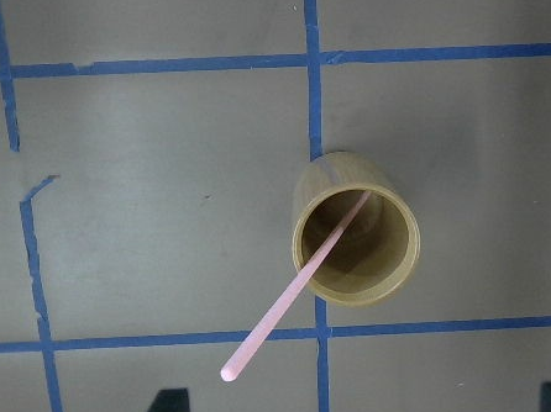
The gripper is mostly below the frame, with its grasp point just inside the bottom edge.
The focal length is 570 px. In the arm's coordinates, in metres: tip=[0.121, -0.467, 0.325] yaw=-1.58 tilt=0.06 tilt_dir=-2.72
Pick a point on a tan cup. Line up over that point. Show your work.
Tan cup: pixel (356, 247)
Spot straight below the gripper: (324, 197)
Gap right in the picture ~ 0.024 m
Gap up in the picture ~ -0.038 m
Picture right, in the arm's axes = (cos(yaw), sin(yaw)) = (cos(-1.58), sin(-1.58)) = (-0.009, -1.000)
Picture up, in the arm's axes = (-sin(yaw), cos(yaw)) = (1.000, -0.009)
Move = gap right * picture right + gap up * picture up = 0.024 * (-0.009, -1.000) + (-0.038) * (1.000, -0.009) = (-0.038, -0.024) m
New position = tip + move = (0.121, -0.467) + (-0.038, -0.024) = (0.083, -0.491) m
Length of the move = sqrt((-0.038)**2 + (-0.024)**2) = 0.045 m
Lined up before the move (within 0.02 m)? 0.045 >= 0.02, so no
